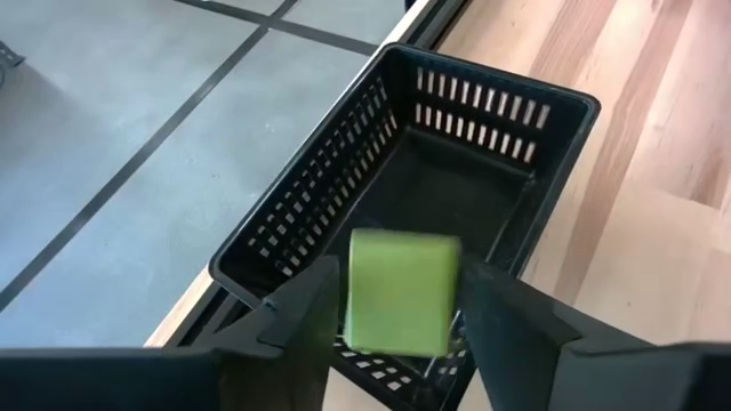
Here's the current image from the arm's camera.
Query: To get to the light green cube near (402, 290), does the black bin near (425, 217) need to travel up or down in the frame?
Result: down
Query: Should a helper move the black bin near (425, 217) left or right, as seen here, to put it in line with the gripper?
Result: left
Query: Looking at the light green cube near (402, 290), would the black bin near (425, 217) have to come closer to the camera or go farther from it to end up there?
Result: closer
